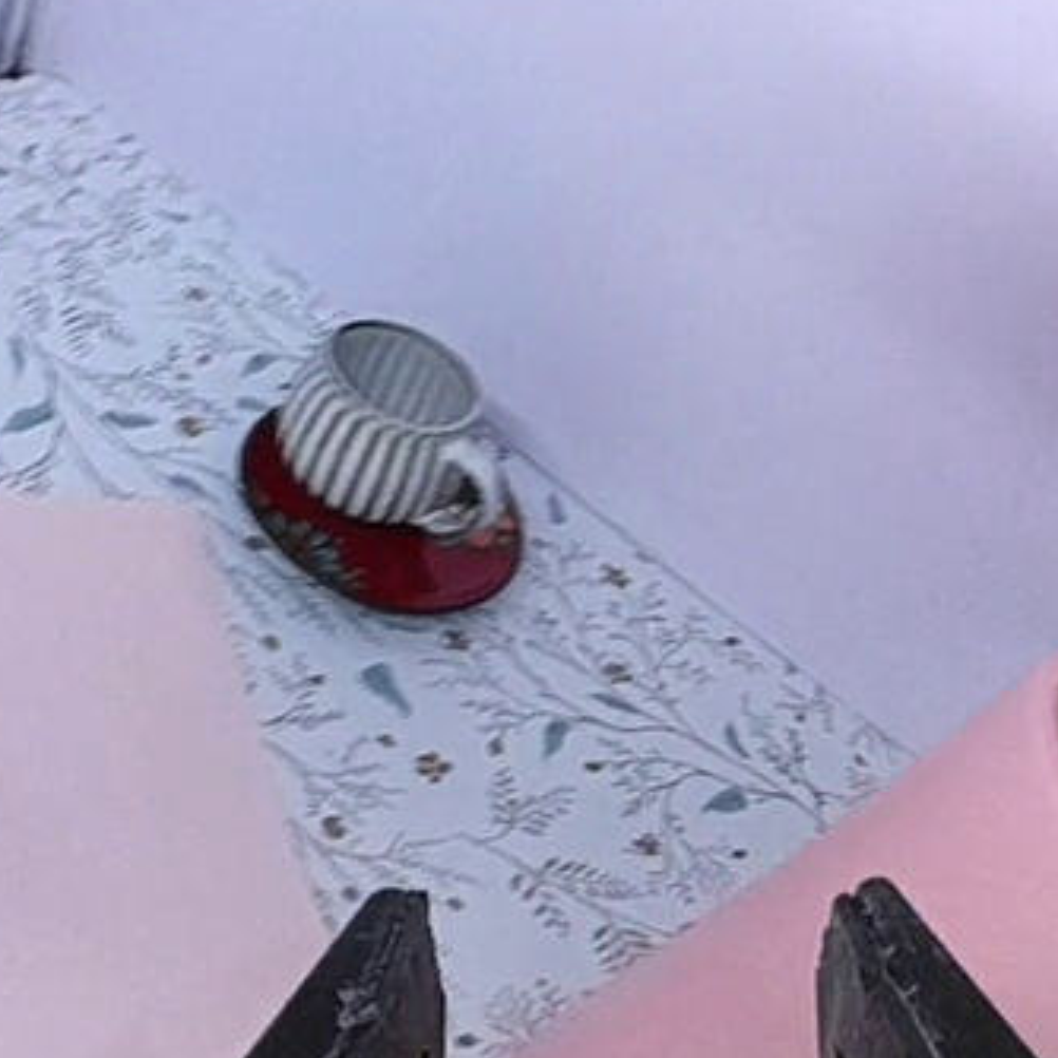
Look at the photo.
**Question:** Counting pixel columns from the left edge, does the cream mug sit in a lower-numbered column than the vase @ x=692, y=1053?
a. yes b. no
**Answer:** a

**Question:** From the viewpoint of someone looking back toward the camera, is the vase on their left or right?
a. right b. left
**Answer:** b

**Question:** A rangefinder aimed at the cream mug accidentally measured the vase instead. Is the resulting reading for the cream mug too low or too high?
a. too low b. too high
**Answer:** a

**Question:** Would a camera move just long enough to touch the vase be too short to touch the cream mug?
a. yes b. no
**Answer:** a

